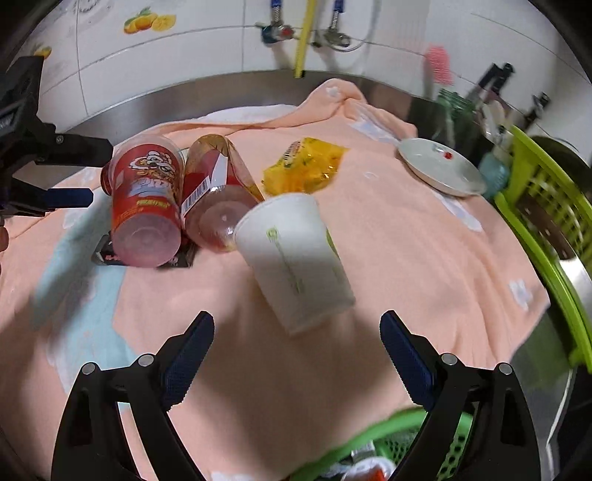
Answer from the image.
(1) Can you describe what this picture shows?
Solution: A black gripper reaches over a cloth-covered counter by a tiled wall, where several containers, a crinkled packet and a plate are laid out among kitchen items.
(2) Which has more distance from the camera: the surface at <244, 265> or the surface at <307, 310>?
Solution: The surface at <244, 265>
(3) Range to the peach towel at pixel <389, 259>?
Solution: Approximately 21.4 cm
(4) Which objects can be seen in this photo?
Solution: There are bottle- or can-like containers, a yellow packet, a plate, a cloth, a green rack, a green basket, some utensils, wall taps and black gripper parts.
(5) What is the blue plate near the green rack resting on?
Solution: The plate is actually white, and it rests on the peach-coloured cloth.
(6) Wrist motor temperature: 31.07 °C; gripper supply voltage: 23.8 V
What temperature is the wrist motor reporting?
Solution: 31.07 °C
